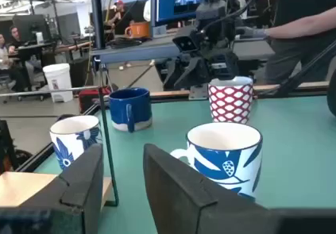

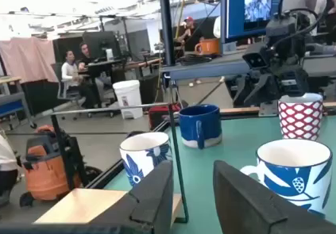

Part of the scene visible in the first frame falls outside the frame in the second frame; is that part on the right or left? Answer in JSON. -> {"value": "right"}
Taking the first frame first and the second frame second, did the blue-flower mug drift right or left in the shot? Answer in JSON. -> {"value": "right"}
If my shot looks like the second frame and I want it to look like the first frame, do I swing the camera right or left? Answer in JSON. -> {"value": "right"}
